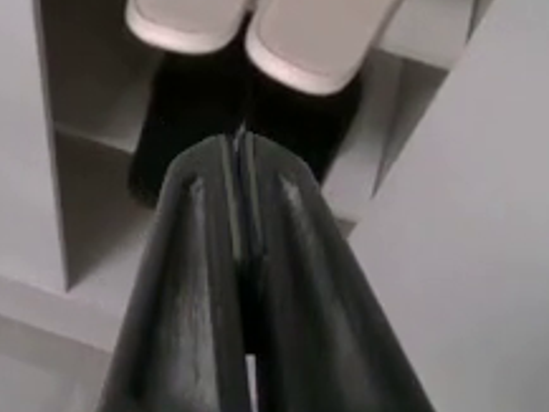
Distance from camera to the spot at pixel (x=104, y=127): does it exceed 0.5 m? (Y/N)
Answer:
Y
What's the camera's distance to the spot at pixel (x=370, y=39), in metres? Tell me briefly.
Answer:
About 0.535 m.
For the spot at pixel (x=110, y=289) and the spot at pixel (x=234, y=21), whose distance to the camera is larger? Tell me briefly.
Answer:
The spot at pixel (x=110, y=289) is deeper.
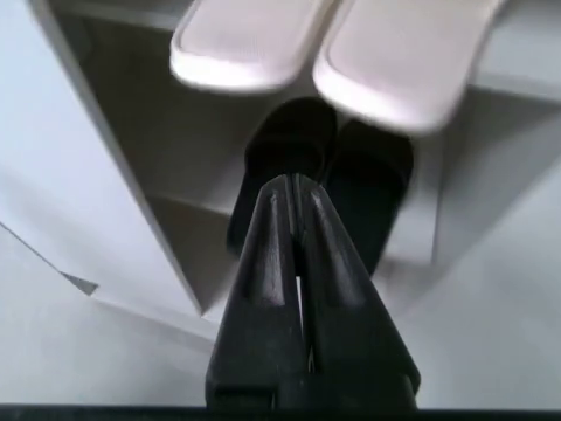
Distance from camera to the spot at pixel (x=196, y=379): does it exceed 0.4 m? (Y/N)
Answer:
Y
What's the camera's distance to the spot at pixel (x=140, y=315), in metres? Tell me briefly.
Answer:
About 0.689 m.
